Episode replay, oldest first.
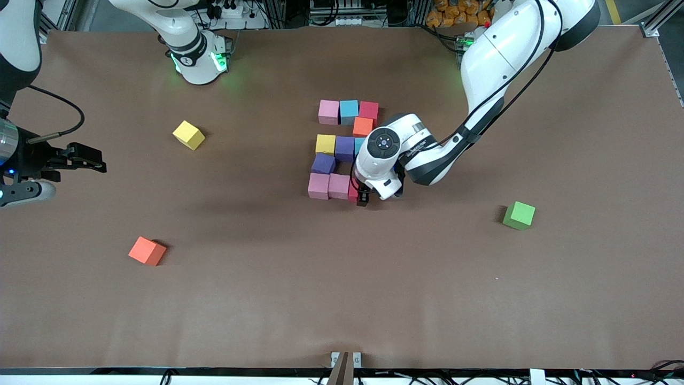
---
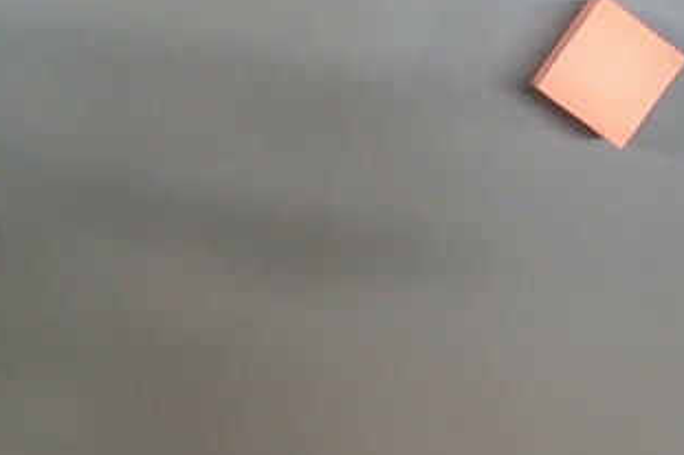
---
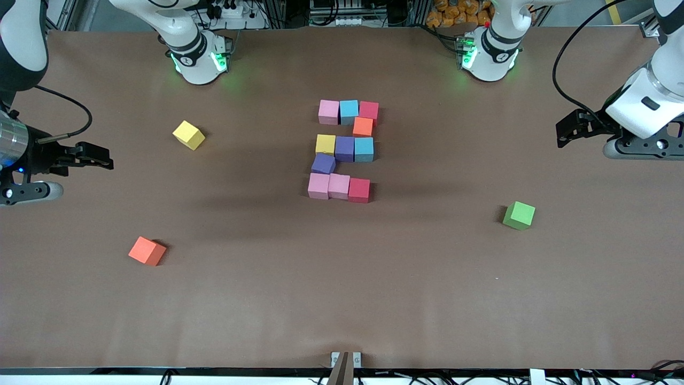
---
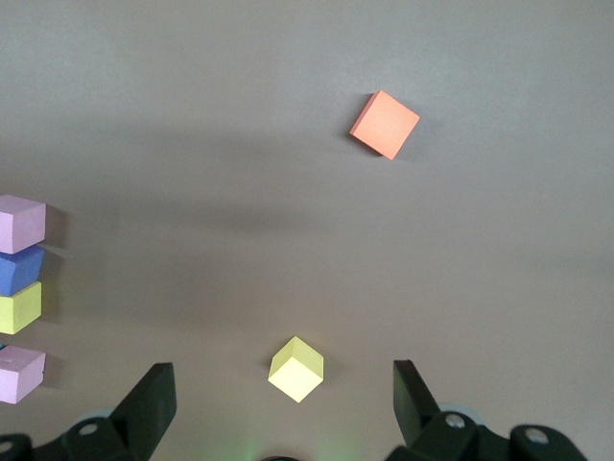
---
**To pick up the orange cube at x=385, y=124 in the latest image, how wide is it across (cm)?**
6.6

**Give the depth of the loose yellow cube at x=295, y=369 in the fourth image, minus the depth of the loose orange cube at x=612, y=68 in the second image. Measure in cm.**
9.3

